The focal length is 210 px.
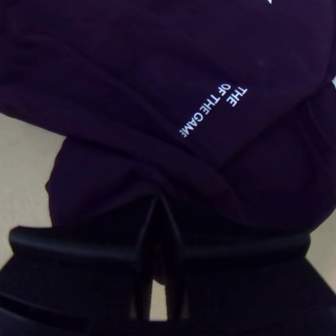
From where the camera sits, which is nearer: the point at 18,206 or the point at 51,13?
the point at 51,13

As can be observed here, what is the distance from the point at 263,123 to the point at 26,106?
6.67 inches

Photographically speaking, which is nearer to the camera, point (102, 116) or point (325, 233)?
point (102, 116)

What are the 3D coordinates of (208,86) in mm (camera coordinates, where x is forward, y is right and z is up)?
(135, 27, 55)

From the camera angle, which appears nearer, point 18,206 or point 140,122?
point 140,122

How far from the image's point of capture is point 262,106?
0.428ft

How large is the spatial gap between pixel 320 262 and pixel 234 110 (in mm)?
210

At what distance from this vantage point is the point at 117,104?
138 mm

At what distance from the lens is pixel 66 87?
135 millimetres

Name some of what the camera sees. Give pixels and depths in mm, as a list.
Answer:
- t-shirt (124, 81): 137 mm

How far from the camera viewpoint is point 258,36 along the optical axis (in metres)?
0.141

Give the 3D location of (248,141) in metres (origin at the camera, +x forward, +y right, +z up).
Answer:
(0.135, 0.054, 0.016)

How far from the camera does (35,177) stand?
0.165 meters

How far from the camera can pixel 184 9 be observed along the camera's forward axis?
135 millimetres

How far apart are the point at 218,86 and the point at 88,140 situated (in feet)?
0.314

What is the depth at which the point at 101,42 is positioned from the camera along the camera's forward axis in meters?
0.134

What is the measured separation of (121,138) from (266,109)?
0.100 metres

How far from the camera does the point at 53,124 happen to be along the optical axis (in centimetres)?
13.2
